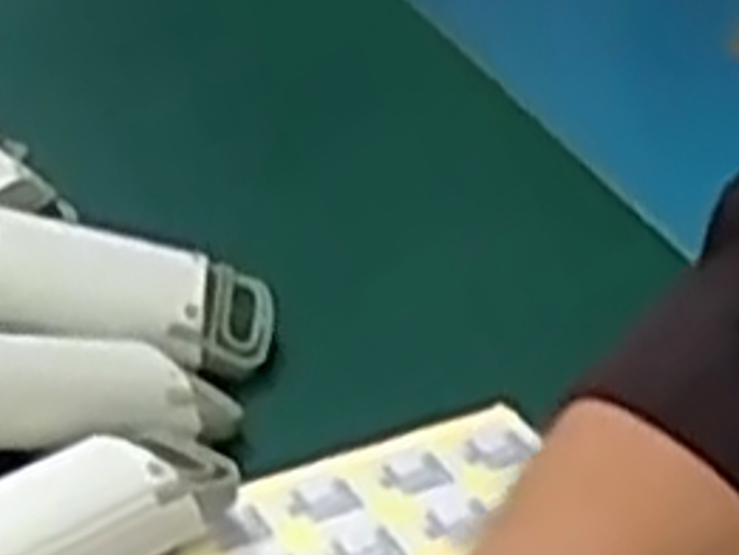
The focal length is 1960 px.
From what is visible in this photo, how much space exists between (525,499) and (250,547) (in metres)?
0.142

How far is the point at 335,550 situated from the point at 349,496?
0.024 m

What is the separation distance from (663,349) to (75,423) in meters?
0.180

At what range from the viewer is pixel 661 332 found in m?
0.395

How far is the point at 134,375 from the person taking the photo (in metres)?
0.526

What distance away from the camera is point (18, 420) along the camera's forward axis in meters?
0.497

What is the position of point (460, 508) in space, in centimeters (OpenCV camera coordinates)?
(2.3, 5.8, 50.1)

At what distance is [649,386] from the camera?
0.378 meters

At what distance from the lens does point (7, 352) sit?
0.510 metres

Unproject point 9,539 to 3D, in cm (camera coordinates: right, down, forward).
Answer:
(-8.2, 6.0, 45.1)

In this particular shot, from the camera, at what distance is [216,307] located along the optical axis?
0.571m

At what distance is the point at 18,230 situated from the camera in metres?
0.568

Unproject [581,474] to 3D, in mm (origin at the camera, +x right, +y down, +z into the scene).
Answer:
(39, 36, 362)

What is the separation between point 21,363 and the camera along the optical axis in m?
0.508

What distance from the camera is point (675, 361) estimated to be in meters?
0.379
